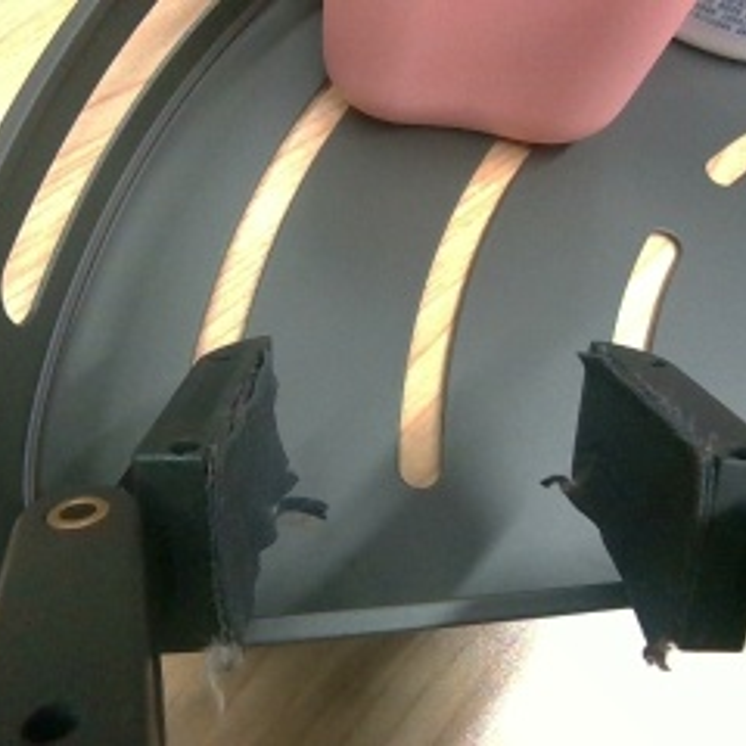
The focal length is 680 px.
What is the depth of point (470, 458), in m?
0.127
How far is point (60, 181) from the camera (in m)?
0.139
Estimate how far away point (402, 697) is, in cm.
11.2
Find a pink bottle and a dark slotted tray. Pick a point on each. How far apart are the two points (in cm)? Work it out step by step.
Pink bottle: pixel (511, 69), depth ≈ 13.0 cm
Dark slotted tray: pixel (35, 396), depth ≈ 11.9 cm
Offset in the image plane ≈ 10.7 cm
Depth offset = 13.0 - 11.9 = 1.1 cm
Straight-line distance = √(offset in the image plane² + depth offset²) = √(10.7² + 1.1²) = 10.8 cm
